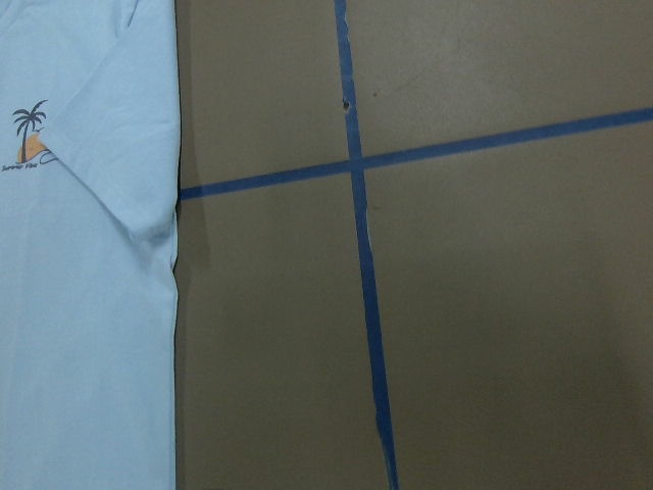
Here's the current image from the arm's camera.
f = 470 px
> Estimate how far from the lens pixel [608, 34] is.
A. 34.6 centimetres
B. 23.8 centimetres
A
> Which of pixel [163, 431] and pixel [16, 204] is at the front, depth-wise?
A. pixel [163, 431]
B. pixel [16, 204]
A
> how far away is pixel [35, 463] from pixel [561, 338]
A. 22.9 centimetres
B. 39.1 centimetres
B
